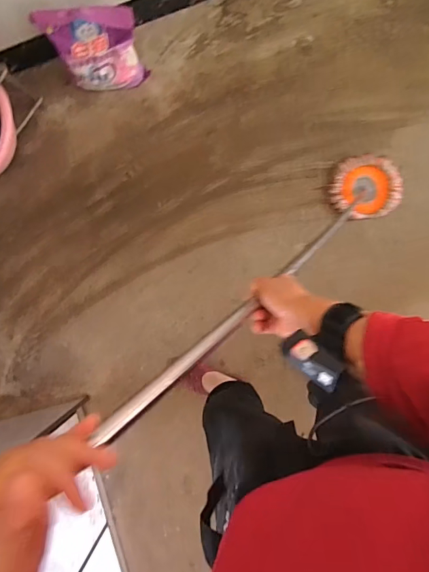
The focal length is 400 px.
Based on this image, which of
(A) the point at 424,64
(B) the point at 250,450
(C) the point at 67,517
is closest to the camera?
(B) the point at 250,450

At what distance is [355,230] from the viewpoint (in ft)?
4.24

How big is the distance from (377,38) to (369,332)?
131.1cm

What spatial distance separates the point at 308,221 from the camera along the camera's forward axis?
1247 mm

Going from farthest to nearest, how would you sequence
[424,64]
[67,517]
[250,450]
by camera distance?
[424,64] > [67,517] > [250,450]

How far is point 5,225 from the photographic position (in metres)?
1.34

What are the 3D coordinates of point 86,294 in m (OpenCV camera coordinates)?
(-0.428, 0.026, 1.321)

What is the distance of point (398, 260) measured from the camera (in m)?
1.29

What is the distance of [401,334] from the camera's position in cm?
37.3

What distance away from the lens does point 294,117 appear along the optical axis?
128.3 centimetres

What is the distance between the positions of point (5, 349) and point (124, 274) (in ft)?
1.58

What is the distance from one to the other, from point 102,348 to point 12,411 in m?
0.42

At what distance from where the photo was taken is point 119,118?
1.34m

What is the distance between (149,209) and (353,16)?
3.140ft

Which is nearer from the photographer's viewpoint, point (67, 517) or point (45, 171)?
point (67, 517)

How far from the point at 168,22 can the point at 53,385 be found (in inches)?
52.21

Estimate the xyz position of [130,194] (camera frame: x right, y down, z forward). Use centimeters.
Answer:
(-28.4, -31.0, 131.2)

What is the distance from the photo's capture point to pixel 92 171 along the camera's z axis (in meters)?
1.33

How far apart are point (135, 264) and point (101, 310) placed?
189 mm

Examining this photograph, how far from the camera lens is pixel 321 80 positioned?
1.29 meters

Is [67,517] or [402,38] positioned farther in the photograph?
[402,38]

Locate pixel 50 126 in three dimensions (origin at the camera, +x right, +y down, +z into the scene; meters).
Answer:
(-0.572, -0.558, 1.343)

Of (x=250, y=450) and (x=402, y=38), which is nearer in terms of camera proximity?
(x=250, y=450)
